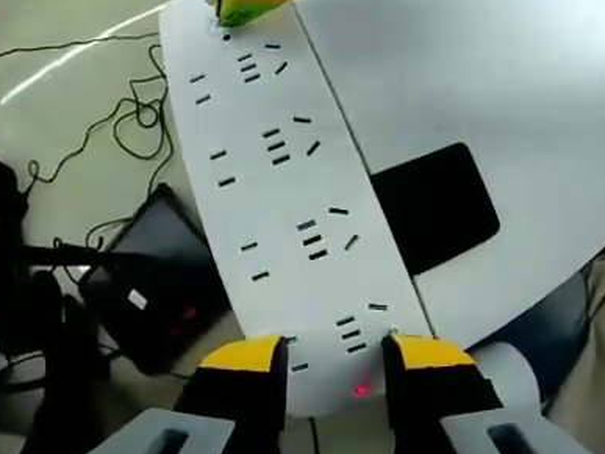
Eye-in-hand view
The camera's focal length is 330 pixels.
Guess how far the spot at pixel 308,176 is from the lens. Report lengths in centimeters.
Estimated at 13.4 cm.

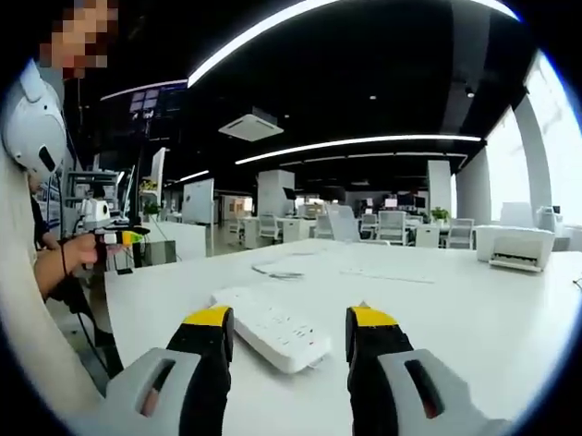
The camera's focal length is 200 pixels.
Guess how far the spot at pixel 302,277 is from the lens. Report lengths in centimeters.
Estimated at 51.7 cm.

